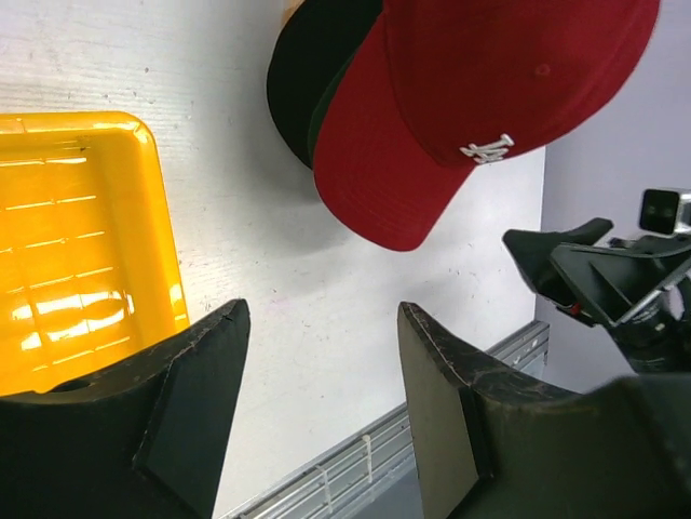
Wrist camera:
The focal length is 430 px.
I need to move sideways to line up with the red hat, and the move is 7.1 centimetres right.
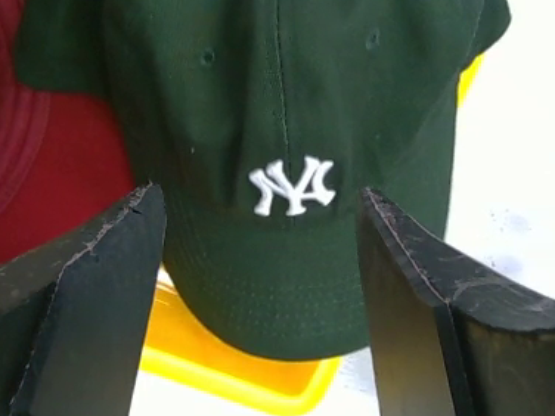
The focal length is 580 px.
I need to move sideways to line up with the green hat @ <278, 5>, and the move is 0.5 centimetres right.
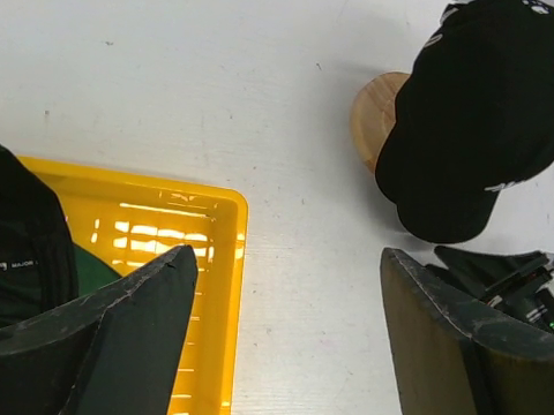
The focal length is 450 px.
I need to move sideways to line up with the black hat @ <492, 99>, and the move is 17.1 centimetres right.
